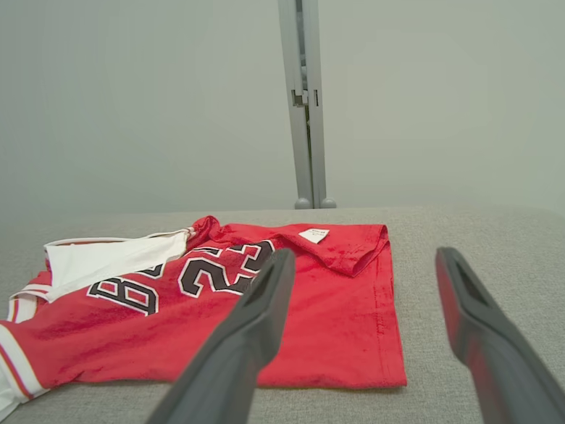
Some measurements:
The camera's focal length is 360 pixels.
(1) Camera-to-spot at <430, 137> range?
Solution: 79.3 cm
(2) So how far away from us is the spot at <178, 113> in this picture?
Solution: 89.0 cm
(3) How much larger is the depth of the spot at <477, 196> than that of the spot at <174, 354>?
Solution: 51.8 cm
(4) Measure how far the spot at <430, 137> and the spot at <178, 113> are from each other.
Solution: 58.5 cm
(5) I'm trying to tell which is farther from the camera, the spot at <351, 226> or the spot at <6, 75>.
Solution: the spot at <6, 75>
(6) How far from the camera would you say the spot at <180, 342> is?
Solution: 31.9 cm
(7) How far from the spot at <351, 226> is the spot at <180, 342>?
Solution: 23.3 cm
